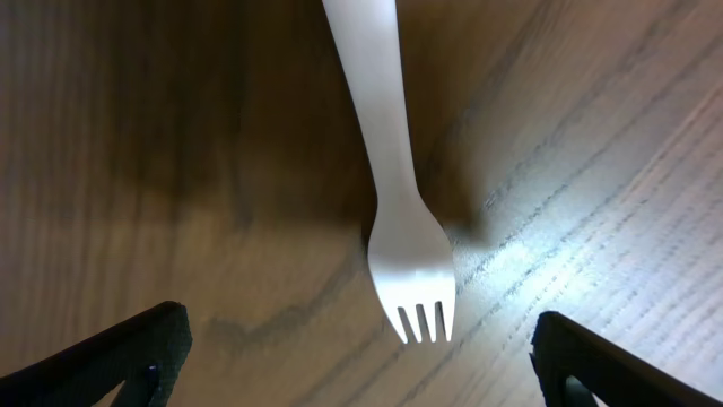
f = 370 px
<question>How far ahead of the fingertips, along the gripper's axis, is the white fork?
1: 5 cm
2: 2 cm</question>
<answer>2</answer>
